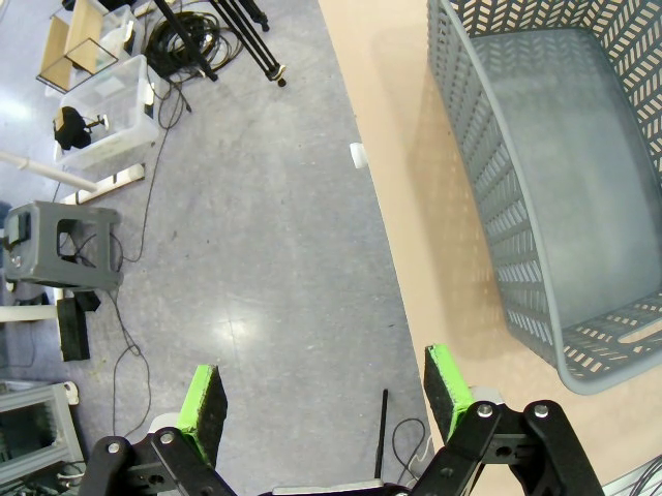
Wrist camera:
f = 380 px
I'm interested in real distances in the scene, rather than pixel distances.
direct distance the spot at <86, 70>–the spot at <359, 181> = 4.3ft
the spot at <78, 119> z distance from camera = 4.3ft
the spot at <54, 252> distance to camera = 3.4ft
